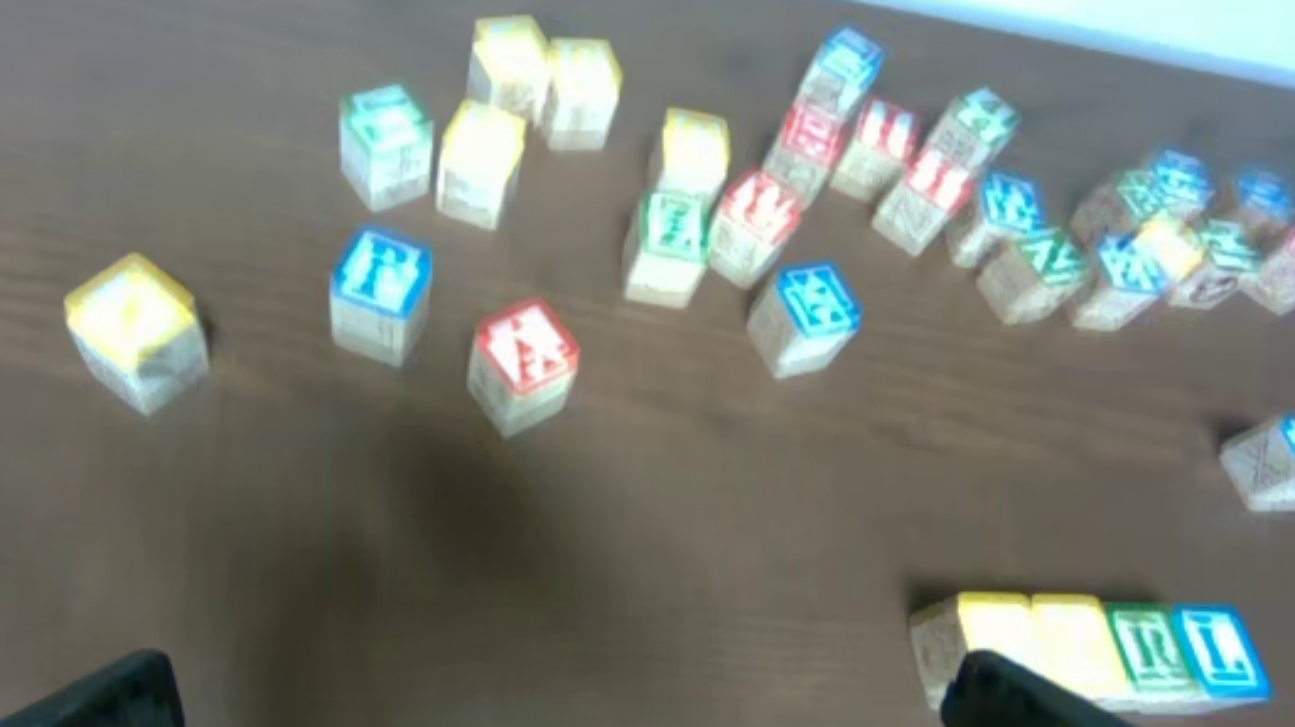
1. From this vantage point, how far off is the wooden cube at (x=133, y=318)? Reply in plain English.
The depth of the wooden cube at (x=133, y=318) is 26.6 cm.
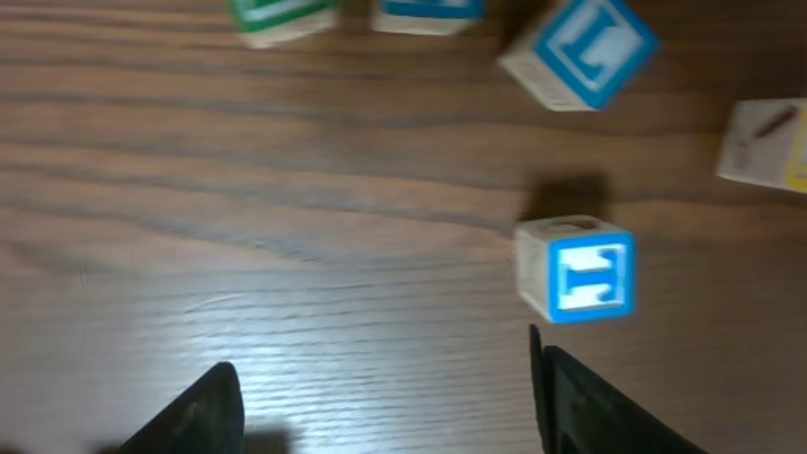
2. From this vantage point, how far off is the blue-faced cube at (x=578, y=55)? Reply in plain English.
The depth of the blue-faced cube at (x=578, y=55) is 15.8 cm.
